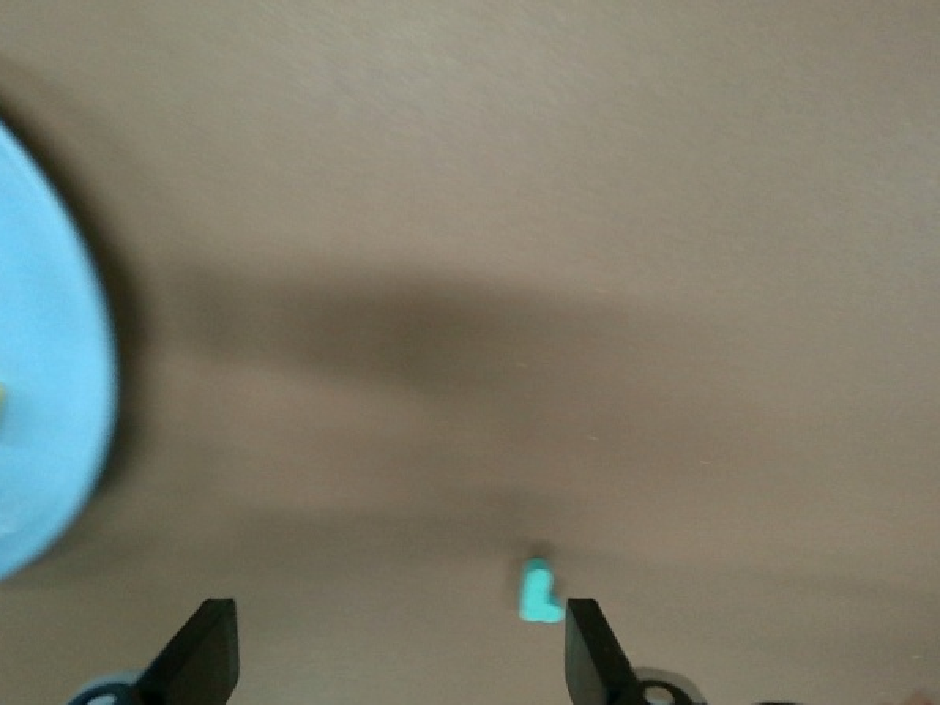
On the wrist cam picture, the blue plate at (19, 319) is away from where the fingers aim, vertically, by eight centimetres up.
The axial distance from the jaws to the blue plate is five centimetres.
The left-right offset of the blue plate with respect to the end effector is thirteen centimetres to the left.
